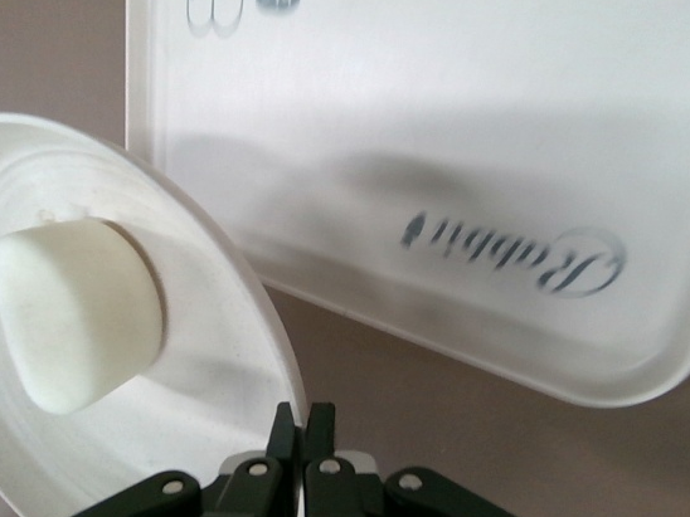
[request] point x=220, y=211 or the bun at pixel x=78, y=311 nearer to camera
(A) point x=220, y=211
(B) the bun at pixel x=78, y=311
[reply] (B)
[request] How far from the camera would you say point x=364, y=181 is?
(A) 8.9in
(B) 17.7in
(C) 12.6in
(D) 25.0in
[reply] (A)
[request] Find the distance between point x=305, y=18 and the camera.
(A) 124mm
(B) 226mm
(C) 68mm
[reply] (B)
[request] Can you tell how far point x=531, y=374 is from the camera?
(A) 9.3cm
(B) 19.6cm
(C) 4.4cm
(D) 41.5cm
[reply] (B)
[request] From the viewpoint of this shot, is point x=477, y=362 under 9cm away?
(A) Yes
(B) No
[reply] (B)
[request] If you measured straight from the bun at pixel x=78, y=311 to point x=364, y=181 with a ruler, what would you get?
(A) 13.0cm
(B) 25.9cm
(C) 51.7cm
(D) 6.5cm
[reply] (A)
